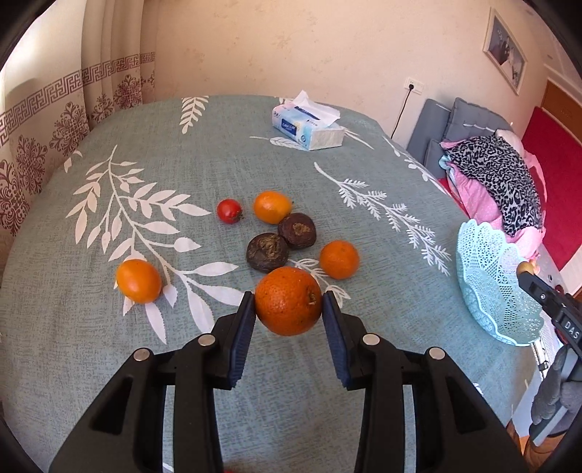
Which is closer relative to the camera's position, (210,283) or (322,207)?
(210,283)

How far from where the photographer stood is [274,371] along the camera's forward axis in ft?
0.505

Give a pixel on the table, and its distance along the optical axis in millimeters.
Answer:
[218,153], 328 millimeters

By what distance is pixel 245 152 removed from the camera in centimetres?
34.1

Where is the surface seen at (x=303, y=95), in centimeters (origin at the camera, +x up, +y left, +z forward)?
(30.8, -3.3, 40.3)

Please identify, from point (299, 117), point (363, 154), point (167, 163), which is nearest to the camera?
point (167, 163)

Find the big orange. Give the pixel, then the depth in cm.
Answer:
[288,300], 11.1 cm

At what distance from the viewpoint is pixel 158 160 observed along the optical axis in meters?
0.294

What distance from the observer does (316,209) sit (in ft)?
0.938

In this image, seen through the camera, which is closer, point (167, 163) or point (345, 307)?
point (345, 307)

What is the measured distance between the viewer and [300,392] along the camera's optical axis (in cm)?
14.5

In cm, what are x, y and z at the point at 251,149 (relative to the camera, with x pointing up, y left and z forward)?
(15.1, 6.2, 35.0)

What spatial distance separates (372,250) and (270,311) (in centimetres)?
18.5

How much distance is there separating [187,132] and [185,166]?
12.6 cm

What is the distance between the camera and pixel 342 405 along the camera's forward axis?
0.140 m

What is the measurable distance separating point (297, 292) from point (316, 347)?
0.294ft

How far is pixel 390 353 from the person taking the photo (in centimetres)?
6.8

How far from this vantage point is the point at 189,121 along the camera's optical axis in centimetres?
38.9

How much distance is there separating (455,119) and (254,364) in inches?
73.94
